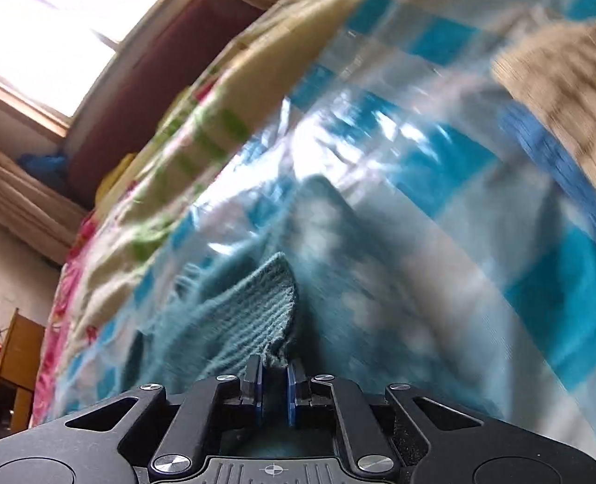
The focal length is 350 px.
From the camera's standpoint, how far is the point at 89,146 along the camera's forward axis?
1.86m

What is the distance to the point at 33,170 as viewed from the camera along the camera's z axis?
1812 mm

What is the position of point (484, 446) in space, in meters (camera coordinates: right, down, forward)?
(0.039, 0.040, 0.054)

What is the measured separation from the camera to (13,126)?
5.551 ft

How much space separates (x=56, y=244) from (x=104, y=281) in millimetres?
1878

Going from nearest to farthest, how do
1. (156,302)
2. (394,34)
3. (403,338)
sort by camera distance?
(403,338) → (394,34) → (156,302)

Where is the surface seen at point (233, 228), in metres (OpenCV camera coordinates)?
(-0.062, -0.014, 0.334)

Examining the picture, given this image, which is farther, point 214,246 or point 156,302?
point 156,302

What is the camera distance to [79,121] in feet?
6.20

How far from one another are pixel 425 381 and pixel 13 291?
248.5cm

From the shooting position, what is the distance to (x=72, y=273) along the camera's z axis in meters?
1.02

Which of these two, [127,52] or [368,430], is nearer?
[368,430]

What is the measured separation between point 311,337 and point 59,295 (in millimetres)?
1206

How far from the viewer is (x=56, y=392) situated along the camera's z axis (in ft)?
1.55

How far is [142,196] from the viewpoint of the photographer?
23.67 inches

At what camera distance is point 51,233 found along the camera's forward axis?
6.262ft

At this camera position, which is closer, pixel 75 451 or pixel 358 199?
pixel 75 451

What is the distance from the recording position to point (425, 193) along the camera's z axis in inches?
7.55

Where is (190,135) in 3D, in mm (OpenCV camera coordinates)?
(-164, -169, 510)

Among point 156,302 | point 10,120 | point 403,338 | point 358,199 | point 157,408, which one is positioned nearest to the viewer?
point 157,408

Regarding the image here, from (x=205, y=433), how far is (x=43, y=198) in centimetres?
244.1

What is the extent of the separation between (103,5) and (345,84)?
7.357ft

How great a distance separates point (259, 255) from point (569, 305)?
202mm
